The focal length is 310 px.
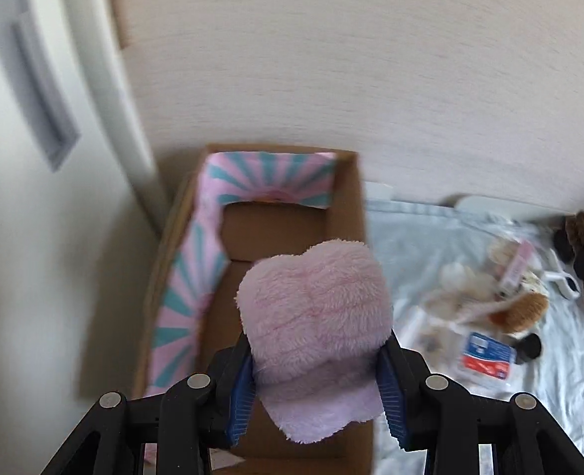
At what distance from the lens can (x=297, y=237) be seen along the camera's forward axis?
0.359m

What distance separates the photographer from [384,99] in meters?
0.281

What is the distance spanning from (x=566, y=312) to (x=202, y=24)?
582 mm

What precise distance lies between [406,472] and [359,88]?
1.251ft

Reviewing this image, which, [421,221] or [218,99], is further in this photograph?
[421,221]

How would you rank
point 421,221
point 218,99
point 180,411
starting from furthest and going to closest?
point 421,221, point 218,99, point 180,411

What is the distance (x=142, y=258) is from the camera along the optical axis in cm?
37.8

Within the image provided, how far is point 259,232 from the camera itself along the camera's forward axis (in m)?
0.356

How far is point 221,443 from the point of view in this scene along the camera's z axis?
2.47 inches

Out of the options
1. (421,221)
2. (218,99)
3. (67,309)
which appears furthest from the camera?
(421,221)

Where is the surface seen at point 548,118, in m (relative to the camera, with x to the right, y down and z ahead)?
(0.299, -0.150, 0.248)

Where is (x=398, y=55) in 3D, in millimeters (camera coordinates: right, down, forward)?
(95, -173, 238)

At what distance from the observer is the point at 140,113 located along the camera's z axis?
0.296 meters

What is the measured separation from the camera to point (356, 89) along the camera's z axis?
276 mm

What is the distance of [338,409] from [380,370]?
0.024 meters

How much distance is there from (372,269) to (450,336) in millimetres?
258

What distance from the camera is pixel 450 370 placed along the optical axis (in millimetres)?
272

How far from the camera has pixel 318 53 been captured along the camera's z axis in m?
0.247

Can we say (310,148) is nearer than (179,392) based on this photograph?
No

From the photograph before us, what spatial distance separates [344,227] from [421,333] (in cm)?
14.3

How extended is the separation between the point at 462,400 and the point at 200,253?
0.261 m

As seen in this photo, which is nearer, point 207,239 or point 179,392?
point 179,392

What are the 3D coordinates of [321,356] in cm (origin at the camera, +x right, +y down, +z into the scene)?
(0.9, 3.8, 9.3)
